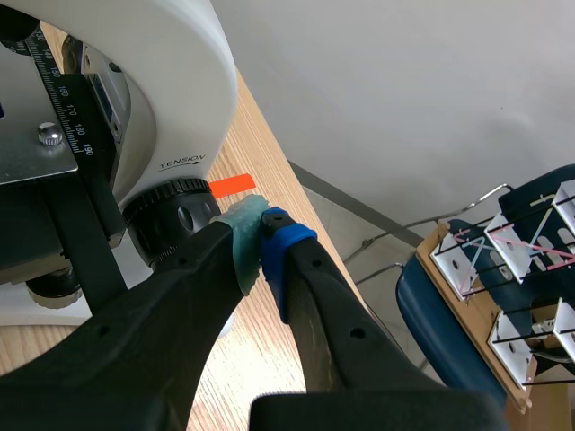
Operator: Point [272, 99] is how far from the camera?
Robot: 109.4 cm.
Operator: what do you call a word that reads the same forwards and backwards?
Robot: It's called a palindrome.
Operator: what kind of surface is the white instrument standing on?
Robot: It's standing on a light wood-grain tabletop.
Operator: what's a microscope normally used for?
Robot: Viewing very small things magnified
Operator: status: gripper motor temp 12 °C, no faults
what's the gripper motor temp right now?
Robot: The gripper motor is at 12 °C.
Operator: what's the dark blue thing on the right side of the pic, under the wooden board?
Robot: It's a chair with a dark blue seat and back.
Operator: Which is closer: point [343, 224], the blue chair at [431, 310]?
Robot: The blue chair at [431, 310].
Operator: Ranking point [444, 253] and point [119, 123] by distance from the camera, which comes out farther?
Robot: Point [444, 253].
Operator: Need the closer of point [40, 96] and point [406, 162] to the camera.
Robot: Point [40, 96].
